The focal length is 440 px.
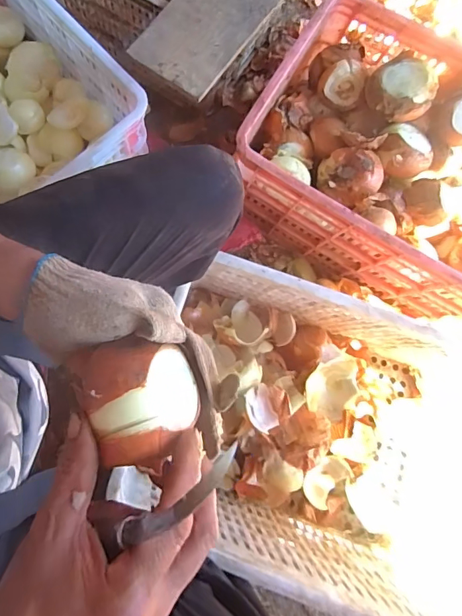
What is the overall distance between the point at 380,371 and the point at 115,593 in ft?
2.36

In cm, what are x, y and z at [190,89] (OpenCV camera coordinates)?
(-5.9, -32.1, 59.4)

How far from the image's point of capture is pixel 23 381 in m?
0.41

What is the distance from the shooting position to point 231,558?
58.0 centimetres

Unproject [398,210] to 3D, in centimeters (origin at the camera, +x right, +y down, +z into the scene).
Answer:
(25.9, -16.2, 72.0)

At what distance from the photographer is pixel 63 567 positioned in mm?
247

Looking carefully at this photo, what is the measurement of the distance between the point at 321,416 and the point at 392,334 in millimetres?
177

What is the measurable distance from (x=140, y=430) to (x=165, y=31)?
57.6 cm

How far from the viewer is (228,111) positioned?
91.6 centimetres

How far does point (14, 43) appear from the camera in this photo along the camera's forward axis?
2.465ft

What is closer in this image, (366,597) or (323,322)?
(366,597)

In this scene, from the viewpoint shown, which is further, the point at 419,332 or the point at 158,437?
the point at 419,332

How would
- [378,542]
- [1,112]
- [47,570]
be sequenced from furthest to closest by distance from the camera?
[378,542] > [1,112] > [47,570]

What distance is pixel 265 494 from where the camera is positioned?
0.81 metres

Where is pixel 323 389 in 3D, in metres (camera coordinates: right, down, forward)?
(0.144, 0.122, 0.788)

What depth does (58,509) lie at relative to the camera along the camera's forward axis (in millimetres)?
258

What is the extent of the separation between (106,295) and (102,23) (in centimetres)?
74.3

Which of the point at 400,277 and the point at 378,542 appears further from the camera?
the point at 378,542

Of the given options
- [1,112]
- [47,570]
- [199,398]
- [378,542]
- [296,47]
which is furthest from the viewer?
[378,542]

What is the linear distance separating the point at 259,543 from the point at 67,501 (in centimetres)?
45.2

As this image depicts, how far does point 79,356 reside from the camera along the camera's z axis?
0.30 meters

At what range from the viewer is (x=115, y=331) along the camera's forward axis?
0.876ft

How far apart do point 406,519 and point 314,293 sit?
46.7cm
